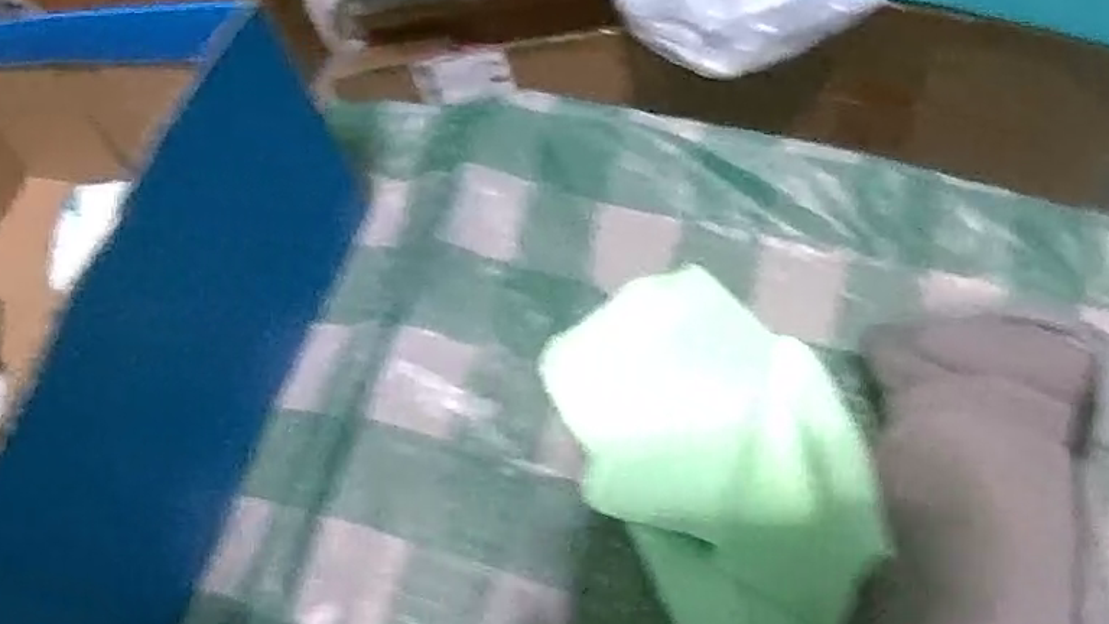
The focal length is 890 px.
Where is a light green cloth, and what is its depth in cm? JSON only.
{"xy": [718, 438], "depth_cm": 26.0}
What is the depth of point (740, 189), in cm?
30.4
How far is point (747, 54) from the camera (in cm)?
44.7
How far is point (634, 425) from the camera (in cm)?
27.1
